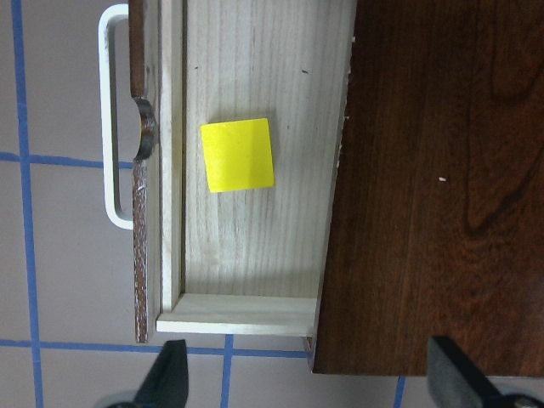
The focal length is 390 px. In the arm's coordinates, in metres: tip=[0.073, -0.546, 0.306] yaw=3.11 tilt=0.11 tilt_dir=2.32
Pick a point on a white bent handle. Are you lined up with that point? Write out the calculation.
White bent handle: at (116, 13)
Going straight down, the gripper lands at: (272, 229)
Gap right in the picture ≈ -0.108 m
Gap up in the picture ≈ 0.169 m
Picture right, in the arm's axes = (cos(yaw), sin(yaw)) = (cos(3.11), sin(3.11)) = (-1.000, 0.032)
Picture up, in the arm's axes = (-sin(yaw), cos(yaw)) = (-0.032, -1.000)
Move = gap right × picture right + gap up × picture up = -0.108 × (-1.000, 0.032) + 0.169 × (-0.032, -1.000) = (0.103, -0.172) m
Target = tip + move = (0.073, -0.546) + (0.103, -0.172) = (0.176, -0.718) m
Length of the move = √(0.103² + (-0.172)²) = 0.200 m
Lined up (within 0.02 m)? 0.200 ≥ 0.02, so no
